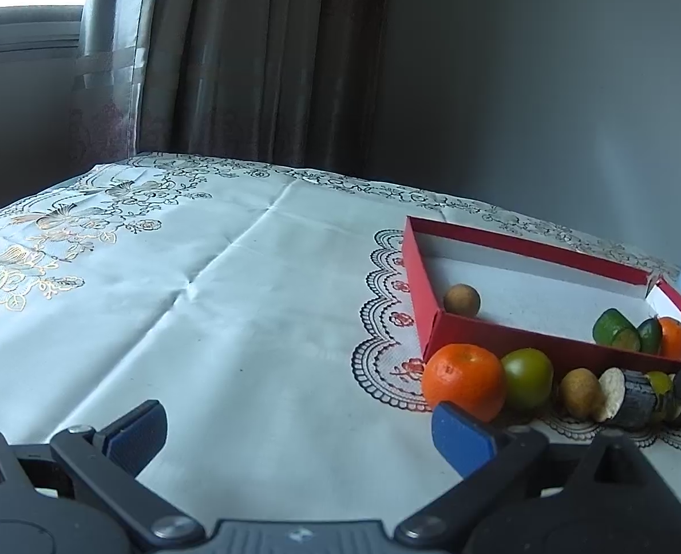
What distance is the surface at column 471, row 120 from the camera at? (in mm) 1171 mm
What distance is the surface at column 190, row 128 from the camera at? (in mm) 718 mm
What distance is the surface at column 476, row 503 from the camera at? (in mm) 66 mm
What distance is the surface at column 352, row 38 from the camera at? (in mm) 1120 mm
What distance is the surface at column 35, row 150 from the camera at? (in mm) 626 mm
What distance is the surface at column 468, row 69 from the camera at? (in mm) 1124 mm
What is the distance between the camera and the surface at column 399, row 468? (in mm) 172 mm
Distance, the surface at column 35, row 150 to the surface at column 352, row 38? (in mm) 908 mm
